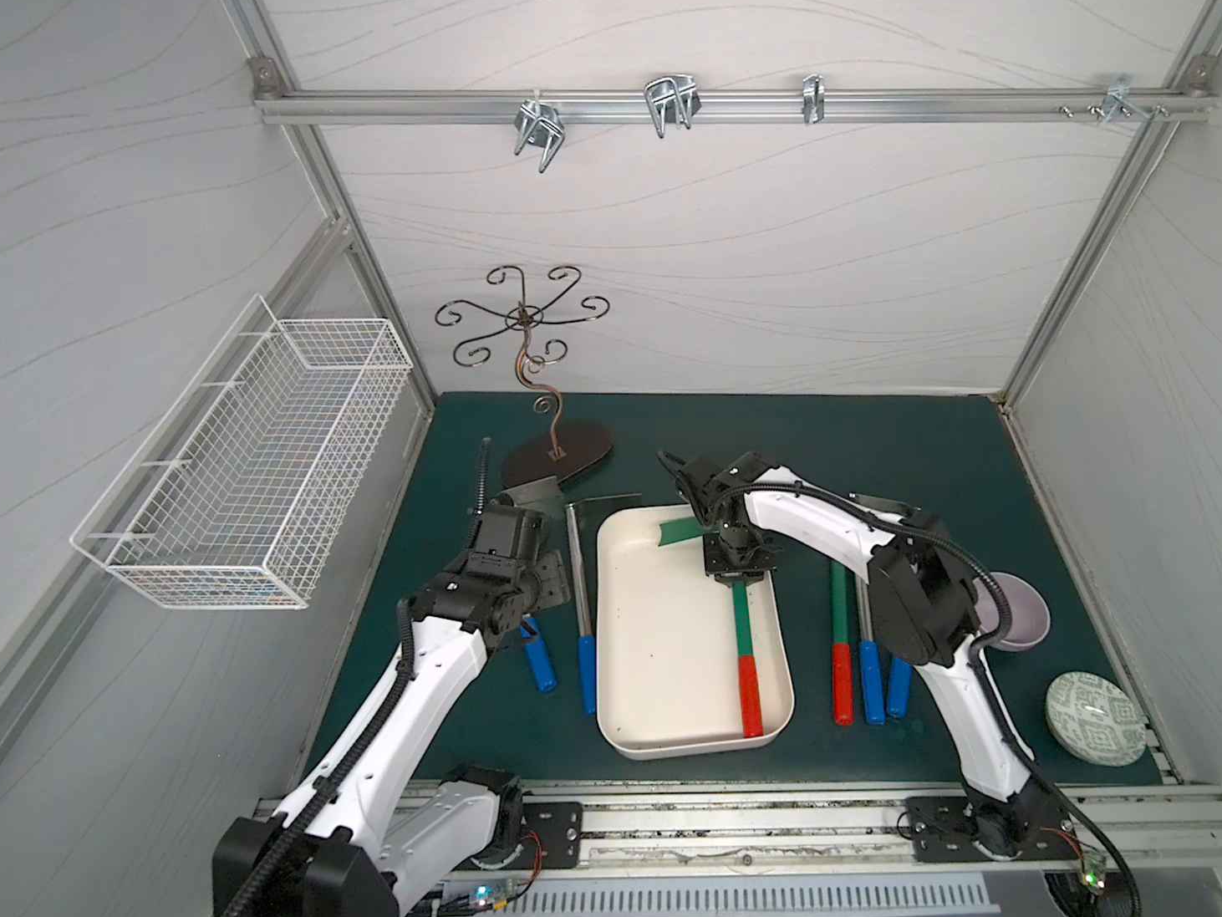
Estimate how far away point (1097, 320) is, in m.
1.021
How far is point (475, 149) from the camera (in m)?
0.880
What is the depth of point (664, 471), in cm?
82.3
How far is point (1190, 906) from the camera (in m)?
0.709
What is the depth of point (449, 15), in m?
0.771
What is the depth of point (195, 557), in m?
0.642
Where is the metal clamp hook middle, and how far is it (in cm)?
(671, 99), 78.3 cm
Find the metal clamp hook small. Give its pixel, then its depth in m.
(813, 105), 0.793 m
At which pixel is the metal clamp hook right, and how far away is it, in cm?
(1118, 99), 78.0 cm
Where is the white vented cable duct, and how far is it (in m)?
(977, 896), 0.719 m
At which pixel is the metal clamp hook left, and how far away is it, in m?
(542, 124), 0.779 m
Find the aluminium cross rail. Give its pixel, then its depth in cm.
(274, 107), 78.6 cm
